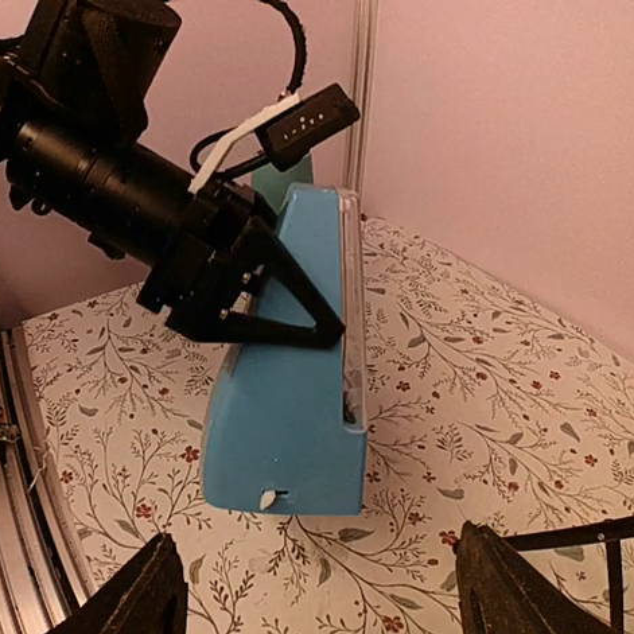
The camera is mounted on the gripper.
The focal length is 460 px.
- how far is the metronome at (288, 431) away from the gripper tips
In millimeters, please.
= 174
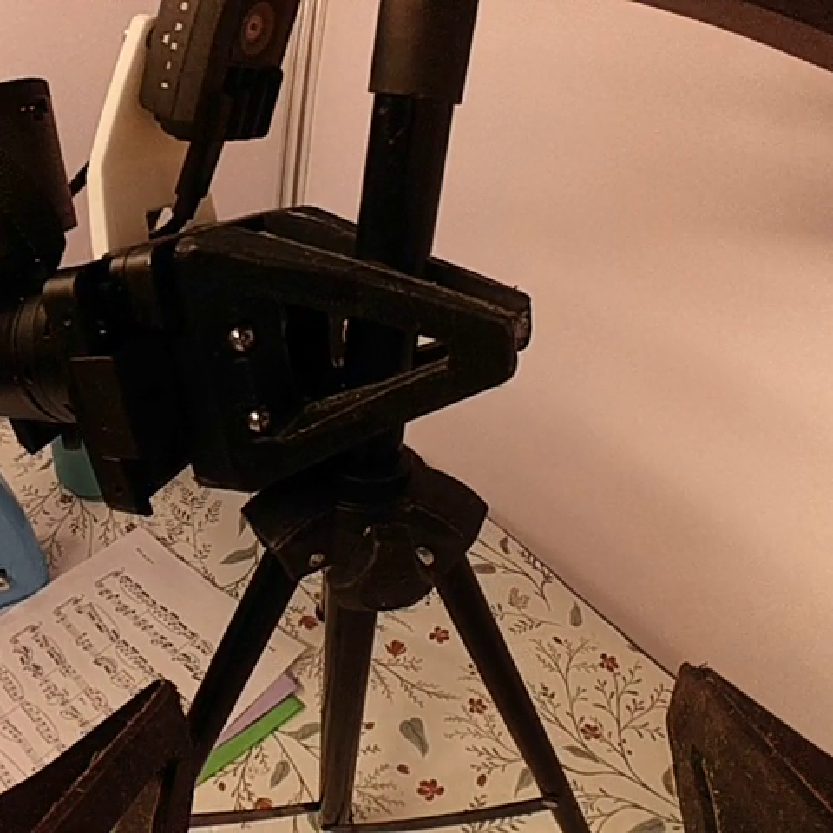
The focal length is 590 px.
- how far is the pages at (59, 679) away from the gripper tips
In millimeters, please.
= 401
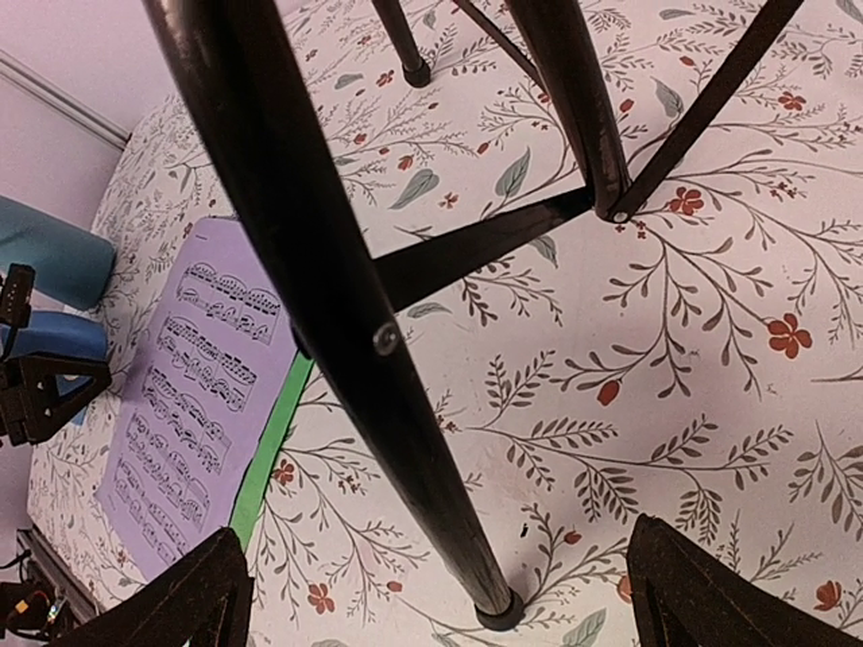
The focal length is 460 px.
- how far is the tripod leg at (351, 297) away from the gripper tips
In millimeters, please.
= 68
